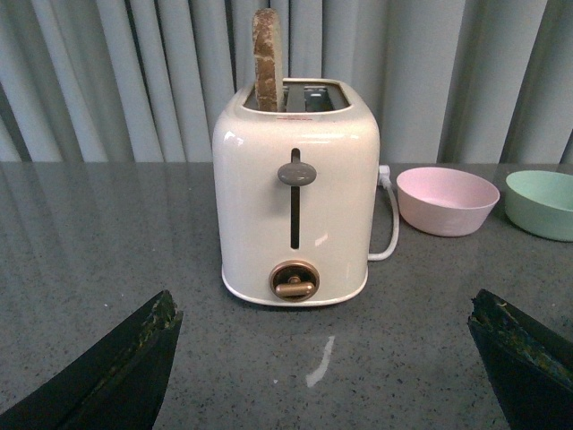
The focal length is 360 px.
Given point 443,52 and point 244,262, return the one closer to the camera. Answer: point 244,262
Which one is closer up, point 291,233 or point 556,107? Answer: point 291,233
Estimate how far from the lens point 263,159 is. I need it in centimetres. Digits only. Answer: 23.2
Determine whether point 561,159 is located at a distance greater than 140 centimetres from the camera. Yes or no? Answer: no
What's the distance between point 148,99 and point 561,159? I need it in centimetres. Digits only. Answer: 71.4
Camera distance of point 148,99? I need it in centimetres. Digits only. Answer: 57.5
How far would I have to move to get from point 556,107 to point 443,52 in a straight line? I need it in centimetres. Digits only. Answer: 21.8
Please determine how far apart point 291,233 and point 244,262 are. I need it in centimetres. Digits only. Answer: 4.7
